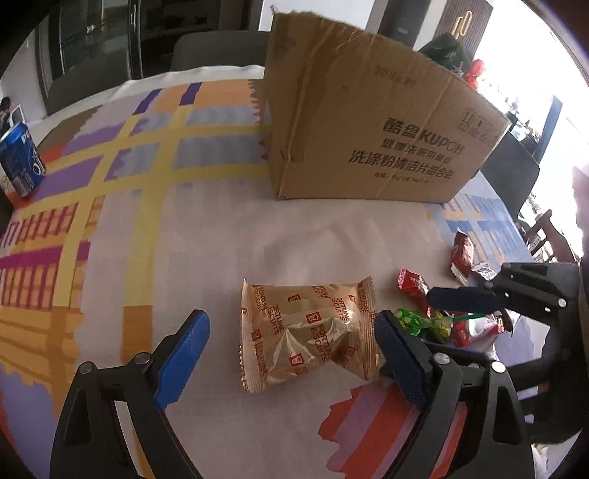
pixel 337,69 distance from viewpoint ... 9.4 cm
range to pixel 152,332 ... 12.0 cm
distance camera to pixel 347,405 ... 11.8 cm
